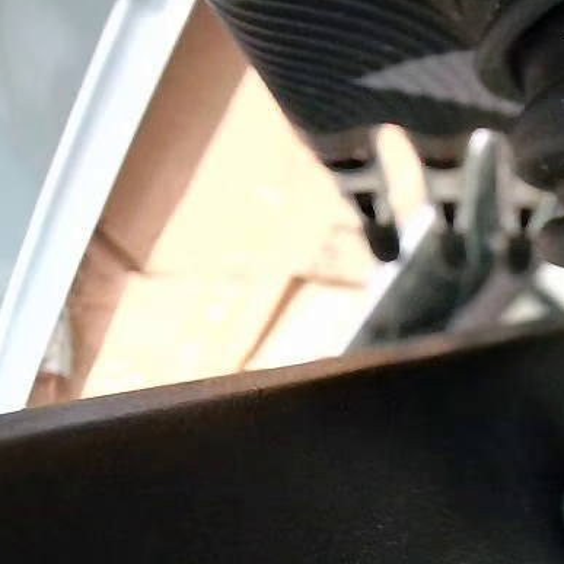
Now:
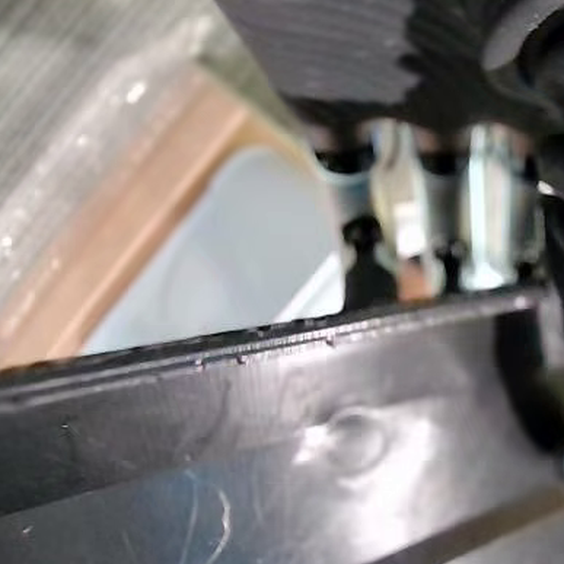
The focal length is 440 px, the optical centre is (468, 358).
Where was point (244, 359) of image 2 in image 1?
moved
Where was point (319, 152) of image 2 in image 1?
on the gripper
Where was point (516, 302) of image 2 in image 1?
moved
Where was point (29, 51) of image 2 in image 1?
out of view
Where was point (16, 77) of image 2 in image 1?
out of view
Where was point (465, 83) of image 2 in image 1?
moved
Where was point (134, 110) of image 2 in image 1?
out of view
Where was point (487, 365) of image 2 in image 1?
moved
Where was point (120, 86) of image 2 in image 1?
out of view
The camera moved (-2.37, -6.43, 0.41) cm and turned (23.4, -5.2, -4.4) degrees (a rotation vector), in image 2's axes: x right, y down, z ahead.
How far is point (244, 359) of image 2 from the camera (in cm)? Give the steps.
Match in image 1: it moved, so can't triangulate
Depth ~ 6.8 cm
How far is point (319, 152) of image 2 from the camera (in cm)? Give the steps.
Match in image 1: it moves with the camera, so can't triangulate
Depth ~ 11.8 cm
